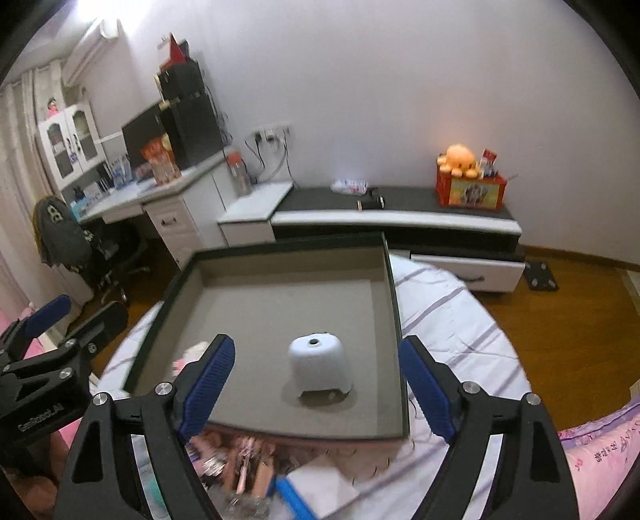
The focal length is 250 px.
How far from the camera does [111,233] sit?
1.344 m

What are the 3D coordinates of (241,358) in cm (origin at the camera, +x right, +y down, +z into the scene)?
(-8.4, 9.6, 26.1)

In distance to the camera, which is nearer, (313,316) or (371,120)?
(313,316)

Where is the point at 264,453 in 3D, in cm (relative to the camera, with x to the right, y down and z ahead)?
(-4.2, 14.5, 15.8)

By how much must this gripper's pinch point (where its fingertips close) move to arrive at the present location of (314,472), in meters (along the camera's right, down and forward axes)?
(-0.002, 0.122, 0.021)

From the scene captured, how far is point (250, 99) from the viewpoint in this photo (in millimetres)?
1043

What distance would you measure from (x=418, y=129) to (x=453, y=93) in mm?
283

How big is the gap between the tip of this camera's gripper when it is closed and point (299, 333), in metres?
0.151

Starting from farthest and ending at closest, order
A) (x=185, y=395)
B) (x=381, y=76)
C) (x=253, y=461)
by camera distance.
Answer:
(x=381, y=76)
(x=253, y=461)
(x=185, y=395)

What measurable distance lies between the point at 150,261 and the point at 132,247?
33.4 centimetres

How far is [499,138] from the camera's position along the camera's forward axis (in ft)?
2.771

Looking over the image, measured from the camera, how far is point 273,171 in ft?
4.362

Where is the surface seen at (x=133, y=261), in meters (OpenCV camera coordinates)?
(-1.477, -0.106, 1.596)

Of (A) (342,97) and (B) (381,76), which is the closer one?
(B) (381,76)

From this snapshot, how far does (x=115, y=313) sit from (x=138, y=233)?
6.586 feet

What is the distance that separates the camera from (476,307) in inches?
9.97

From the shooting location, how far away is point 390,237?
101.9 centimetres

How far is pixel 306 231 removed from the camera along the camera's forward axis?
1.107m

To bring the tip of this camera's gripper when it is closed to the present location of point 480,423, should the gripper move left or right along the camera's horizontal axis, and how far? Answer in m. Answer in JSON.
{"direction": "right", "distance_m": 0.047}

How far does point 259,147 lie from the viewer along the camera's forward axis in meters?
1.237

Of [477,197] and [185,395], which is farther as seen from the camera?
[477,197]

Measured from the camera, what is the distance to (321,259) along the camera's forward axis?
332mm

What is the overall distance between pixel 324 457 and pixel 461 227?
100.0 centimetres

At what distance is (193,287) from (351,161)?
3.655 ft

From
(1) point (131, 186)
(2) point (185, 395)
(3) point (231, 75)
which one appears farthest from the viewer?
(1) point (131, 186)

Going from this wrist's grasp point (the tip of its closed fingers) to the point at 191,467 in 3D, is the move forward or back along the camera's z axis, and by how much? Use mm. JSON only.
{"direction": "back", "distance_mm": 86}

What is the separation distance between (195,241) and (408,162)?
3.753 ft
